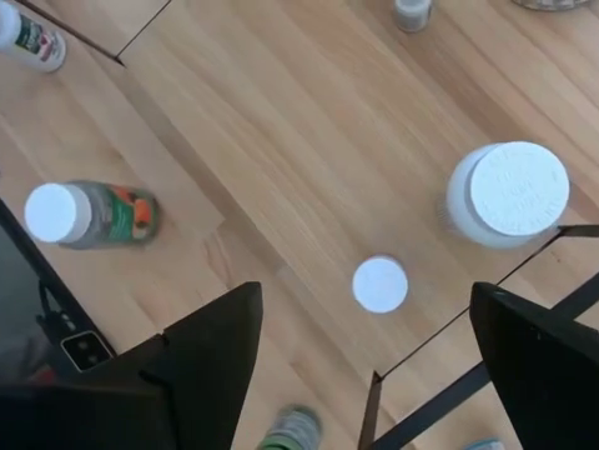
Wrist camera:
If the gripper were to line up with the white cap at (56, 205), would it shift left or right?
Left.
how much further does the gripper need to advance to be level with the white cap at (56, 205)
(Unit: centimeters)
22.3 centimeters.
